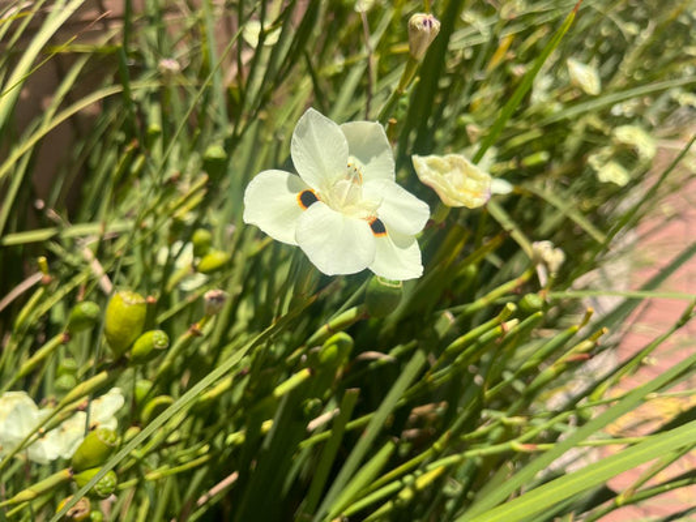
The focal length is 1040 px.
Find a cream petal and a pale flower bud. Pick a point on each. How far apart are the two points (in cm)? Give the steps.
Cream petal: at (334, 240), depth ≈ 32.0 cm
Pale flower bud: at (455, 179), depth ≈ 40.1 cm
Gap across the image ≈ 5.2 cm
Depth gap = 40.1 - 32.0 = 8.1 cm
Distance = √(gap across the image² + depth gap²) = √(5.2² + 8.1²) = 9.6 cm
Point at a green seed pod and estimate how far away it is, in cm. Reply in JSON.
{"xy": [124, 320], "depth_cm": 35.9}
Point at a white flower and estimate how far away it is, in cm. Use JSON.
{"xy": [341, 201], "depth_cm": 34.0}
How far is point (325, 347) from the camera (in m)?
0.398
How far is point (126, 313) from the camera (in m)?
0.359
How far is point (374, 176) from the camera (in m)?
0.363
